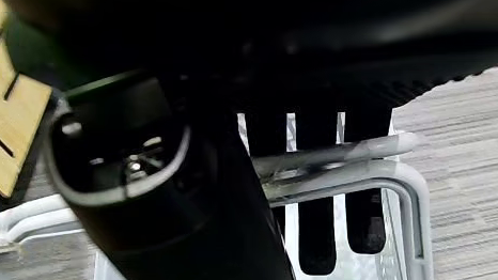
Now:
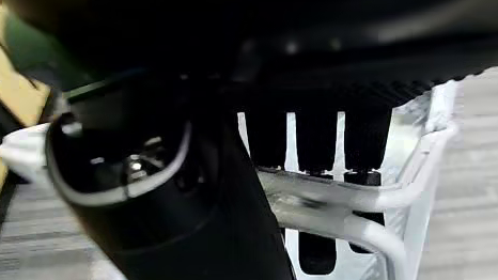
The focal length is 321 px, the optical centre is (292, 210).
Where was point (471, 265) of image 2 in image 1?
out of view
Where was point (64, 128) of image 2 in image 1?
on the gripper
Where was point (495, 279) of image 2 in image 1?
out of view
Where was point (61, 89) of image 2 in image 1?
on the gripper
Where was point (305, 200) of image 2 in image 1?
moved
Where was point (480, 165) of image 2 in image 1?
[463, 191]
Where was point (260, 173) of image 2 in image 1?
on the gripper
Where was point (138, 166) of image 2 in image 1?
on the gripper
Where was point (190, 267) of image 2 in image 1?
on the gripper
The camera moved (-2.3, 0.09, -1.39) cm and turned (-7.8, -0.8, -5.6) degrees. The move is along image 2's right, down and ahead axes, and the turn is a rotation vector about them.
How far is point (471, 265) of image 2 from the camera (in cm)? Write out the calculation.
In image 1: out of view, so can't triangulate
Estimated depth ≈ 69.6 cm
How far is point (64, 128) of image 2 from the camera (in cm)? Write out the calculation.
In image 1: it moves with the camera, so can't triangulate
Estimated depth ≈ 5.8 cm
